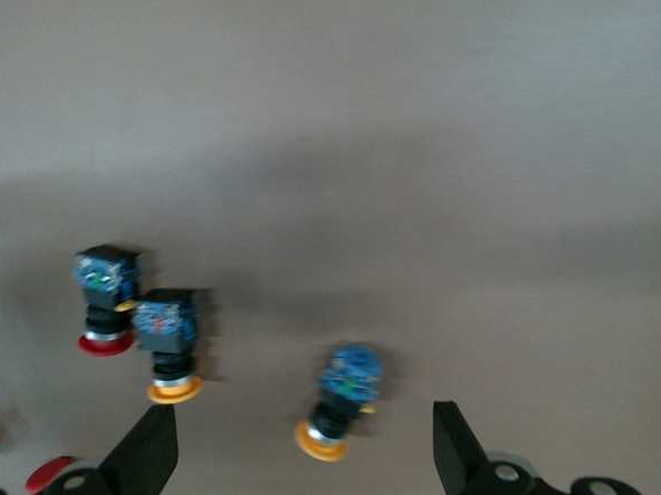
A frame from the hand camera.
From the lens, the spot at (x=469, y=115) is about 25 centimetres away.
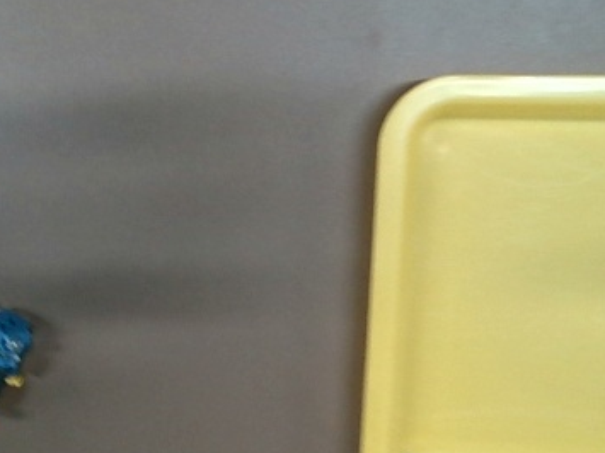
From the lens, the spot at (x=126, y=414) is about 42 centimetres away.
